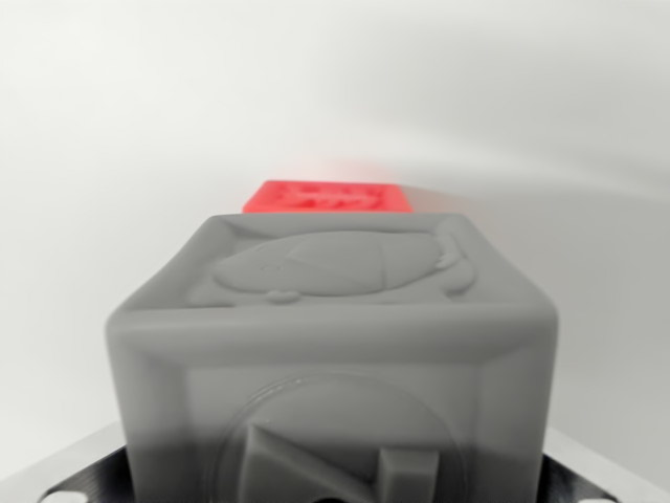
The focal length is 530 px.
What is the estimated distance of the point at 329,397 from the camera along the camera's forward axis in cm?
7.7

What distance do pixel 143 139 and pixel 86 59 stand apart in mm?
35

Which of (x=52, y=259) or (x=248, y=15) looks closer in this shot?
(x=248, y=15)

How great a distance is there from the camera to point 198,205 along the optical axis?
0.713ft

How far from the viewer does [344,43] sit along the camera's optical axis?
20.0 cm

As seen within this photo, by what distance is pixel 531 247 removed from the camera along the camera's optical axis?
223 millimetres

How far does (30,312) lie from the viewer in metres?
0.230

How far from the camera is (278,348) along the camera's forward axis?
0.075 meters

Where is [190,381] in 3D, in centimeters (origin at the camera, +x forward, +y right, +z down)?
(7.7, -2.2, 1.9)

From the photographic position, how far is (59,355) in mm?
236

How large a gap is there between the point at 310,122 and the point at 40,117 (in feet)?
0.343

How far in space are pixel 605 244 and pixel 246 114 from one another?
6.16 inches

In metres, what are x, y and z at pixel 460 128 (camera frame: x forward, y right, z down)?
(0.209, 0.046, -0.049)

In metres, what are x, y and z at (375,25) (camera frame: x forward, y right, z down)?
(0.199, 0.012, -0.085)

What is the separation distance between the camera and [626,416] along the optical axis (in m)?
0.246

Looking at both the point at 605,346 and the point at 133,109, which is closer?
the point at 133,109

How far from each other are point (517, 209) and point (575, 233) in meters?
0.027

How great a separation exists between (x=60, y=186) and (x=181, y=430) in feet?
0.558

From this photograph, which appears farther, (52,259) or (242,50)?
(52,259)

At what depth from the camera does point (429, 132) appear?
210mm

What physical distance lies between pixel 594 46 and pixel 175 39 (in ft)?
0.516
